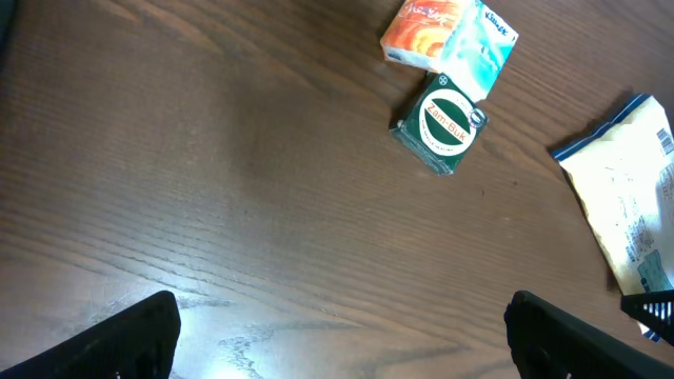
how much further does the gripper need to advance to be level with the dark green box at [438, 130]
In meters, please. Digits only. 0.207
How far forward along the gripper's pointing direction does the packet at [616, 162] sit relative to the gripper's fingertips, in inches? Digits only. 10.0
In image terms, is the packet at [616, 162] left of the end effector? no
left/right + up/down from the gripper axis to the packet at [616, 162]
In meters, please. right 0.285, down 0.055
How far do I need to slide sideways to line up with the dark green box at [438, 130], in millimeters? right 83
